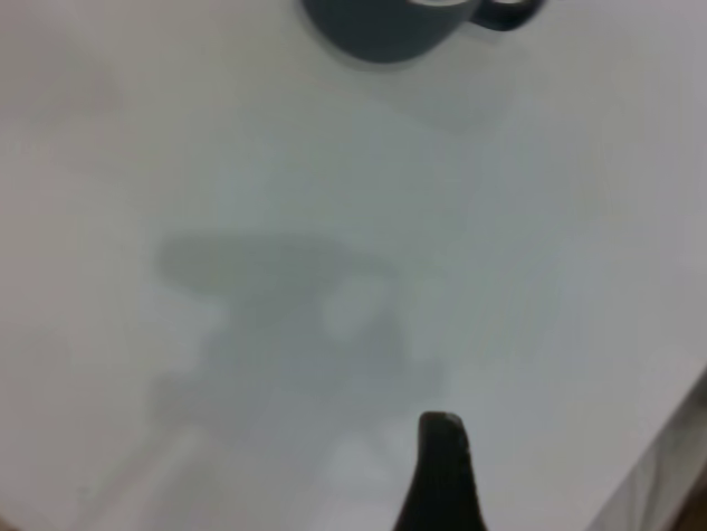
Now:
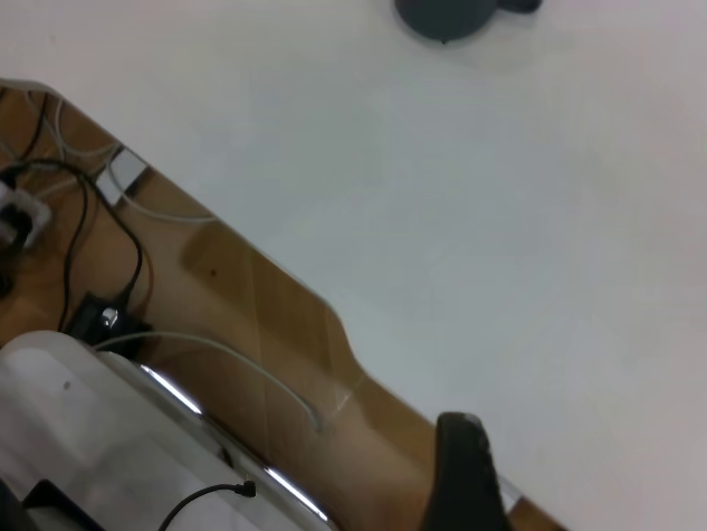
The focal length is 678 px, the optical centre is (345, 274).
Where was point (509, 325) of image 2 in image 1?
[53, 306]
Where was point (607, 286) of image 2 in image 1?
[213, 255]
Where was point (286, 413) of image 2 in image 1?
out of view
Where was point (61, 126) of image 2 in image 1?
out of view
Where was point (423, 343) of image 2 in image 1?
out of view
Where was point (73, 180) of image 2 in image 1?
out of view
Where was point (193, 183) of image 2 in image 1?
out of view
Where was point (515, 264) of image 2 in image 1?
[73, 207]
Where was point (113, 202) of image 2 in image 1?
out of view
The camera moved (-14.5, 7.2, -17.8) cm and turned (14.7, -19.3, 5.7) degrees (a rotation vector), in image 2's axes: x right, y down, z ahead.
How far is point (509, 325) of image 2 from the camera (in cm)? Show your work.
Match in image 1: (53, 306)
Lens distortion: small
With the camera's turn undone = (53, 306) rotated by (-14.7, 19.3, -5.7) degrees = (304, 495)
Disparity in x = 304 - 509 = -205 px
Pixels from centre = 304 - 345 = -41 px
Depth = (focal length × move right - pixels from centre × move ahead) / disparity = (678 × (-14.5) - (-41) × (-17.8)) / (-205) = (-9831 - 729.8) / (-205) = -10560.8 / (-205) = 51.5 cm
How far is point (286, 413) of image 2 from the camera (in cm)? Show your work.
Match in image 1: out of view, so can't triangulate
Depth ≈ 120.7 cm
